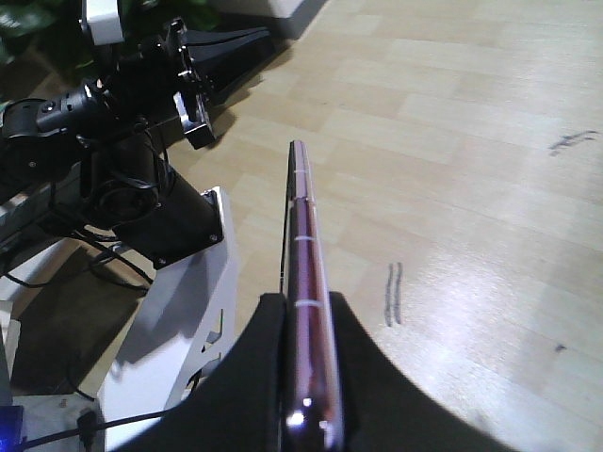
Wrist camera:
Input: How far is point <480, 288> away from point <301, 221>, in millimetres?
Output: The distance is about 1156 millimetres.
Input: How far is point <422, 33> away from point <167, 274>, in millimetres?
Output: The distance is about 1574 millimetres.
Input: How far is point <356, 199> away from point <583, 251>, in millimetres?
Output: The distance is about 619 millimetres.
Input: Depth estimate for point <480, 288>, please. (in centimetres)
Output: Approximately 118.2 centimetres.
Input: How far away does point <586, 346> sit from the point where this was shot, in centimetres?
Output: Roughly 102.8 centimetres from the viewpoint.
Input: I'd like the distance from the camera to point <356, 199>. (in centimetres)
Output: 146.6 centimetres or so.
